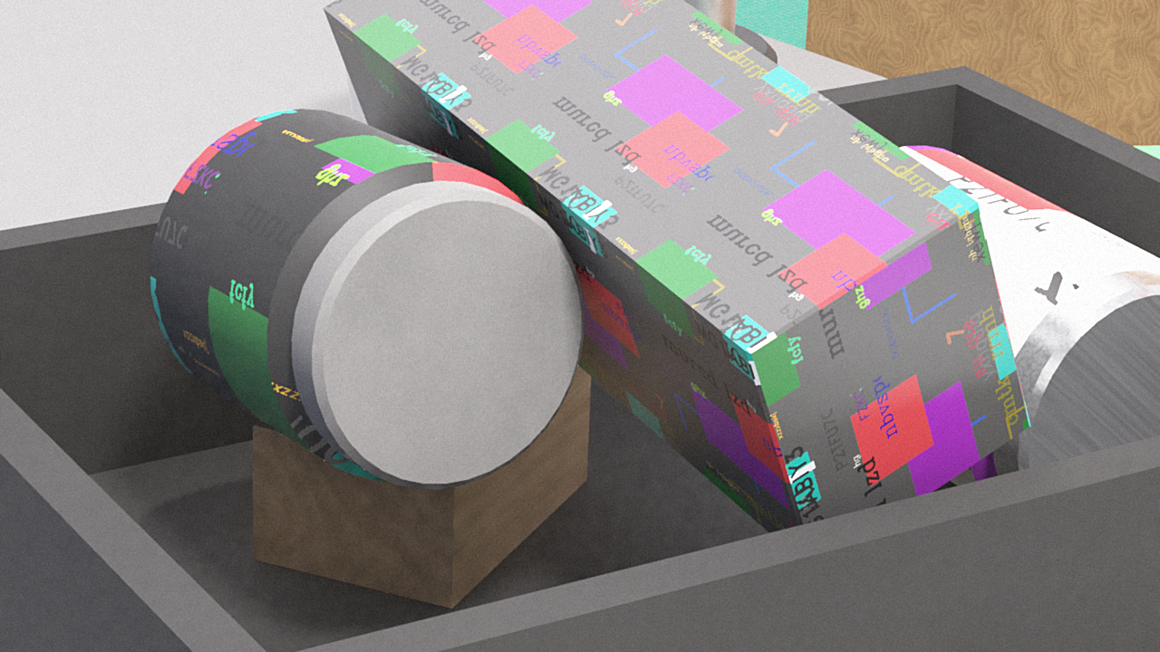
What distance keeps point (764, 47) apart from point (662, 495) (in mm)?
312

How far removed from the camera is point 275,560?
0.846 metres

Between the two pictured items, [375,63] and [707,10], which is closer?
[375,63]

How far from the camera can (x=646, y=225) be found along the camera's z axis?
2.450 feet

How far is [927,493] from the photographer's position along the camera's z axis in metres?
0.757

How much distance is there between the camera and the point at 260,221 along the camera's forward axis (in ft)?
2.533

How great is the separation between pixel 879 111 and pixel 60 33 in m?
0.402

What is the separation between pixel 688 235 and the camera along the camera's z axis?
740mm

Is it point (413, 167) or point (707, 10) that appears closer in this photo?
point (413, 167)

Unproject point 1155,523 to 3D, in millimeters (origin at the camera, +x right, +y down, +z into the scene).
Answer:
(137, 47, 761)

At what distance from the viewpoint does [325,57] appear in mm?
1246

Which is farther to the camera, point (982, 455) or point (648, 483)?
point (648, 483)

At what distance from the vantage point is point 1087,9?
158.5 cm

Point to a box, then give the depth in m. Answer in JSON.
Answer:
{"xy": [719, 240], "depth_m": 0.736}

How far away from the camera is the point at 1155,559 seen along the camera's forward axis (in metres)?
0.765

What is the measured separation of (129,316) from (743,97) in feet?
0.666

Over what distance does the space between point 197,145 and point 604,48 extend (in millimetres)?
373

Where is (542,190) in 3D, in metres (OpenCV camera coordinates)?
(-0.009, -0.033, 0.771)
